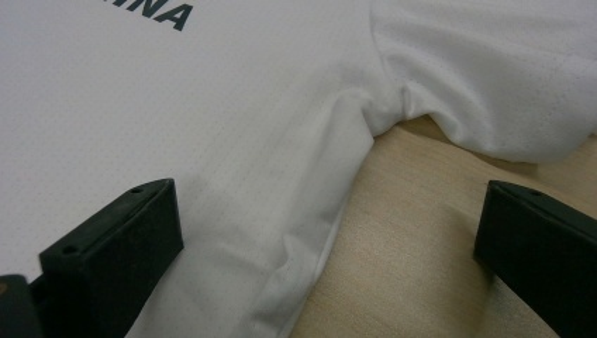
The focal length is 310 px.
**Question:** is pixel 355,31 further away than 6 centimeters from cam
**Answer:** yes

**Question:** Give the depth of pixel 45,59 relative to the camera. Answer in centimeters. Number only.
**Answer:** 13.1

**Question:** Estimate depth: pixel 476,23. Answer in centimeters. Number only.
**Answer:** 14.0

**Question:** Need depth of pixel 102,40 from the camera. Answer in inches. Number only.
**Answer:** 5.4

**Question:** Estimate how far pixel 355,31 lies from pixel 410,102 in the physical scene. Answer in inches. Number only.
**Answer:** 1.7

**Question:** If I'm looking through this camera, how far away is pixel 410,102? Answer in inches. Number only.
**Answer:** 4.7

